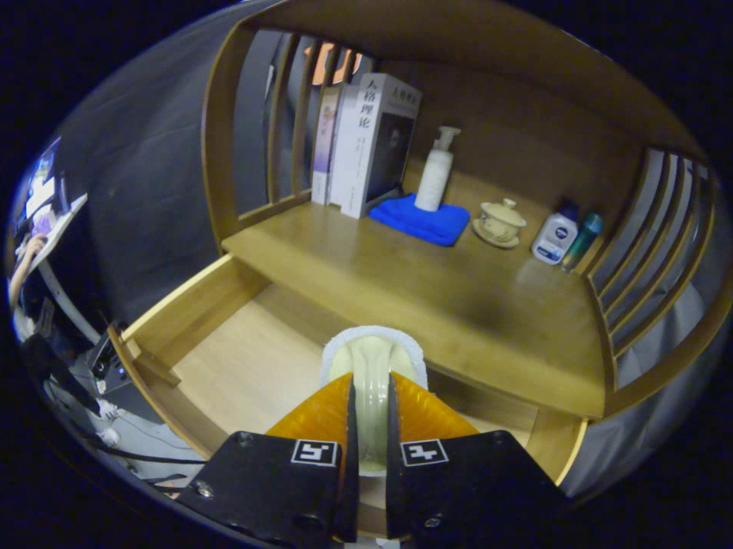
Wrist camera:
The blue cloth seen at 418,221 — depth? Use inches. ~13.8 inches
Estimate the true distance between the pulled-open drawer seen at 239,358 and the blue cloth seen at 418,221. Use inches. ~13.7 inches
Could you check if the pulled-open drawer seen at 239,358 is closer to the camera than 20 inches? yes
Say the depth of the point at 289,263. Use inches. ~10.9 inches
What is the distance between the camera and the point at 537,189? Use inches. ~12.9 inches
